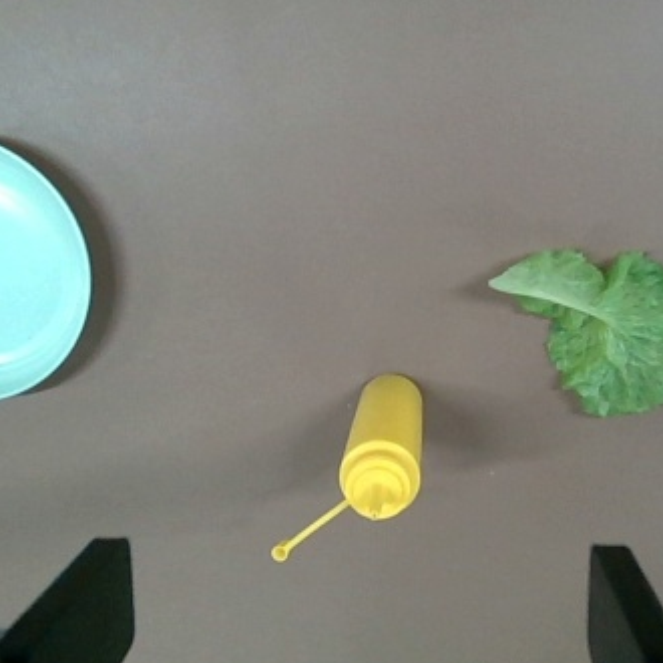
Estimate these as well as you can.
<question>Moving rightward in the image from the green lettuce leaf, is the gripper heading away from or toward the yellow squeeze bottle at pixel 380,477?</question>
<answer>away from</answer>
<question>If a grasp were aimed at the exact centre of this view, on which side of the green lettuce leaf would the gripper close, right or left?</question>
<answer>left</answer>
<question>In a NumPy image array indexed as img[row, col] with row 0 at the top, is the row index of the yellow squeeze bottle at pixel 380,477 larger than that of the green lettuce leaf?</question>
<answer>yes</answer>
